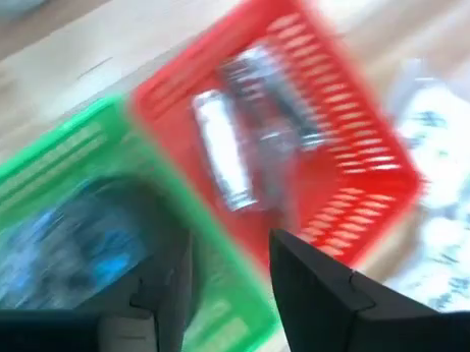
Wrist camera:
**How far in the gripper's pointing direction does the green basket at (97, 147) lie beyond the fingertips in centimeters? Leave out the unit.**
6.6

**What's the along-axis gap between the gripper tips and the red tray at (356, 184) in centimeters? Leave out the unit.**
12.7

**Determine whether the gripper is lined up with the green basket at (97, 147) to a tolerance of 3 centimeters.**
No

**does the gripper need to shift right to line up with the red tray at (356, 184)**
Yes

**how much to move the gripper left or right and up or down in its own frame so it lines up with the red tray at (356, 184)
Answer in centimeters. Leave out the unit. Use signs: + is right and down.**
[9.8, 2.4]

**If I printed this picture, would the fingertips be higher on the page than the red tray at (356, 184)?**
No

